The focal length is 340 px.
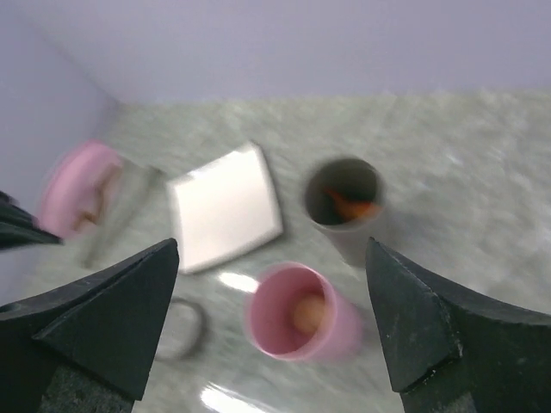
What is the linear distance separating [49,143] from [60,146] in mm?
28

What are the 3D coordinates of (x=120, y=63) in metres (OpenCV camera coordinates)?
(-0.406, -0.355, 0.842)

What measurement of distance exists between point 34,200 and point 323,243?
75.1 centimetres

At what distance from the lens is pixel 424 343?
8.6cm

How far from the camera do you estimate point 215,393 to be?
0.523 m

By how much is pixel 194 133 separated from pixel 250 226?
32.3 cm

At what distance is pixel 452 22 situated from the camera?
492mm

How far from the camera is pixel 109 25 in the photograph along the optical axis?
0.730m

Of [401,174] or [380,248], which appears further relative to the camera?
[401,174]

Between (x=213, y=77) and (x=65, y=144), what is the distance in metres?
0.461

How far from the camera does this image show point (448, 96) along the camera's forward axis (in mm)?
588

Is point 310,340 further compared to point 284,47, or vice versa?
point 284,47

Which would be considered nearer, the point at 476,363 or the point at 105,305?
the point at 476,363

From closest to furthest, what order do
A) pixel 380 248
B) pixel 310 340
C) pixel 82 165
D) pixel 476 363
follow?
1. pixel 476 363
2. pixel 380 248
3. pixel 82 165
4. pixel 310 340

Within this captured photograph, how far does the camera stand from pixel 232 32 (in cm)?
63.9

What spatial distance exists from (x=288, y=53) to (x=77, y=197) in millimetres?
473

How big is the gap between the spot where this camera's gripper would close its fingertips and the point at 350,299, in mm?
394

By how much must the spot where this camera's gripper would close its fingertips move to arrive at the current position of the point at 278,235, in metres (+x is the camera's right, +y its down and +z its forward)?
(-0.001, 0.036, 0.451)

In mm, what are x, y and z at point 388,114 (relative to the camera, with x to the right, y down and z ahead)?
(196, -165, 619)

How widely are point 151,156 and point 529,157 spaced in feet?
2.514

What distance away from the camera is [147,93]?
92.8cm

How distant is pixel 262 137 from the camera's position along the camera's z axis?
716 millimetres

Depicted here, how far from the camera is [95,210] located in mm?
352

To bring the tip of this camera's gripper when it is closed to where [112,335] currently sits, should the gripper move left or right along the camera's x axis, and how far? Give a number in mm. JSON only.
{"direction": "left", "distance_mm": 42}

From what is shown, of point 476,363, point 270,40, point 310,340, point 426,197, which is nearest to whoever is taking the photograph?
point 476,363

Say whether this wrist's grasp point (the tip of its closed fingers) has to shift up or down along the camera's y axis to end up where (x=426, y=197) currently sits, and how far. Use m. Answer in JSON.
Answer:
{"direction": "up", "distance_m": 0.030}

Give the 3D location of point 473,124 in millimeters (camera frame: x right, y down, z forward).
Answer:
(313, -132, 550)
